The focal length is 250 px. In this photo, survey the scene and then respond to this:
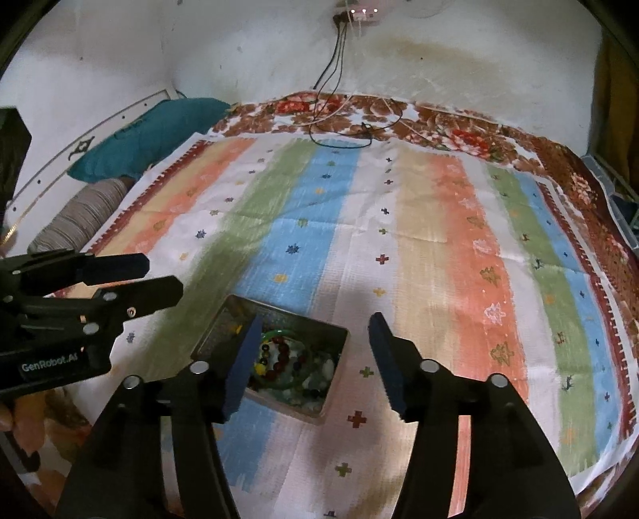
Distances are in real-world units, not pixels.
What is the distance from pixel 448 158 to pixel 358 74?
0.510m

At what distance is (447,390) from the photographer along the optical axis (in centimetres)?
6.5

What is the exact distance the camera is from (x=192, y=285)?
0.345 metres

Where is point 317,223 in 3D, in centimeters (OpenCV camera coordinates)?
(-0.3, -6.5, 42.6)

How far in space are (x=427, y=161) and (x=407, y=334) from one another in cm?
50.8

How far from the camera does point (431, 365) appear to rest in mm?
78

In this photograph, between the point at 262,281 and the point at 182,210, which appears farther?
the point at 182,210

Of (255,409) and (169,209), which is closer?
(255,409)

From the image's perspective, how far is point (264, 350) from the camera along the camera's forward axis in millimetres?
277

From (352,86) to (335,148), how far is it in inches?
16.88

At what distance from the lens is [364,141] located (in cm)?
67.1

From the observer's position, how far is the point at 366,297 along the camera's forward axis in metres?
0.323

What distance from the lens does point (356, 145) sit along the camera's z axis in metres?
0.643

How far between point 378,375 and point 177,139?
0.942m

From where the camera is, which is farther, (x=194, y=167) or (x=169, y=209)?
(x=194, y=167)

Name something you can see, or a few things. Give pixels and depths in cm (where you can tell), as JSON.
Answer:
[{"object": "green bangle", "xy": [295, 382]}, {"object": "square metal jewelry box", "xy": [224, 319], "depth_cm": 26.0}, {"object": "teal pillow", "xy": [144, 136], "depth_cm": 62.3}, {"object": "striped bolster", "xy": [80, 216]}]

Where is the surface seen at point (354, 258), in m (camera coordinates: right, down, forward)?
(0.053, -0.003, 0.368)

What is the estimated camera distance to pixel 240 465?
175 mm
